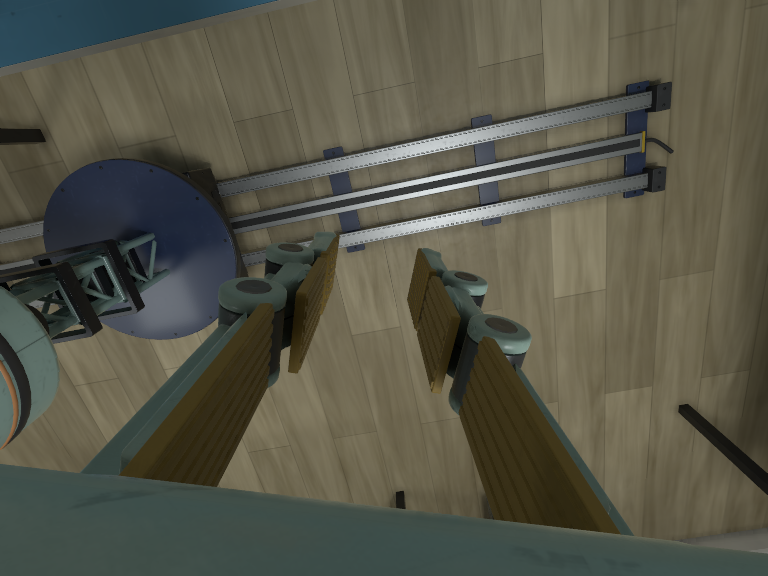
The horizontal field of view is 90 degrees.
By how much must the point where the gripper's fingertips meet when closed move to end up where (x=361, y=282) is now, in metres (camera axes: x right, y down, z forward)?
(-0.072, -0.016, 1.125)

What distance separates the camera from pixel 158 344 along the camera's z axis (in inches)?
55.38

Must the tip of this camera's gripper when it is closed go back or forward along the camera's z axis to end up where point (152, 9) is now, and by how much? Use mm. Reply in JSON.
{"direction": "forward", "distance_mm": 168}

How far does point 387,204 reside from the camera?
1.23 metres

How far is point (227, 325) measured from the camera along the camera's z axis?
0.388ft

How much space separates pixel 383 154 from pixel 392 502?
1.45 m

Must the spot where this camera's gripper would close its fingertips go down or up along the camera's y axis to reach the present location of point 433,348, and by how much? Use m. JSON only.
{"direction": "down", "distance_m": 0.026}

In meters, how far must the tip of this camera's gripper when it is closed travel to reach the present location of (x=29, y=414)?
0.64

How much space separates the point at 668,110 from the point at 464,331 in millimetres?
1383

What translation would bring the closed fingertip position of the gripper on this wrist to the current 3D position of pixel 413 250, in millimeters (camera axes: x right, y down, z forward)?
(103, -121, 1085)

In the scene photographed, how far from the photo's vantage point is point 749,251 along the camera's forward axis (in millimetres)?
1295

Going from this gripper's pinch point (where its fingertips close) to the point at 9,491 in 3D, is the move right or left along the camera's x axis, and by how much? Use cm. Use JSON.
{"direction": "left", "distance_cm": 2.1}

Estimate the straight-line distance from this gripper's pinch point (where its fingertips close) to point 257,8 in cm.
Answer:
34.1

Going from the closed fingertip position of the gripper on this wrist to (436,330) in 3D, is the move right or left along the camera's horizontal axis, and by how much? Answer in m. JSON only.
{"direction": "right", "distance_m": 0.025}

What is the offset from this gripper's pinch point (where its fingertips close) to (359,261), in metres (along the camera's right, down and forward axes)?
(-0.077, -0.086, 1.097)

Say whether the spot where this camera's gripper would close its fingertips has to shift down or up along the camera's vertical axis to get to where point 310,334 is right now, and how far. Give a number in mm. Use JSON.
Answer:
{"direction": "down", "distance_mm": 21}

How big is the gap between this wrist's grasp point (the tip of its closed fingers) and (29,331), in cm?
60.0

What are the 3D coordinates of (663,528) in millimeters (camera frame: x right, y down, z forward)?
(1281, 1102, 1778)

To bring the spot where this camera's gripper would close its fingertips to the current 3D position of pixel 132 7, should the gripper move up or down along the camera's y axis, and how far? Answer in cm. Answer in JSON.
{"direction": "up", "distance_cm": 26.3}

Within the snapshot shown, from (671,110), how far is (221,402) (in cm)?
147.3
